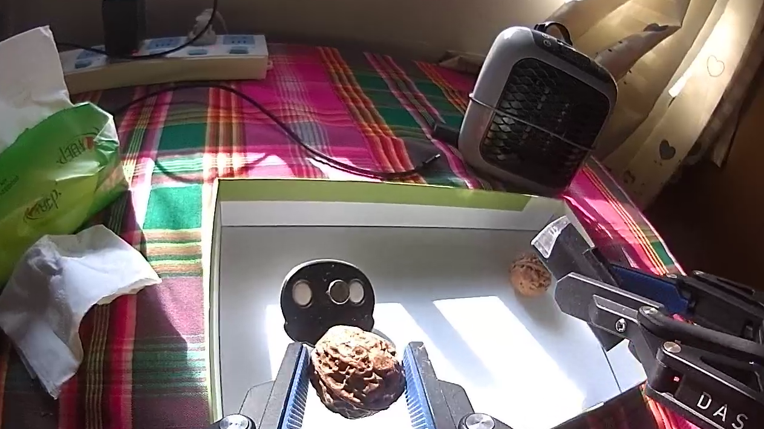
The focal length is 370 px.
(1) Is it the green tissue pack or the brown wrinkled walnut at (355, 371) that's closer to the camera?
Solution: The brown wrinkled walnut.
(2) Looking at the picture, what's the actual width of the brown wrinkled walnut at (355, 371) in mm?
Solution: 27 millimetres.
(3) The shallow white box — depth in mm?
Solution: 227 millimetres.
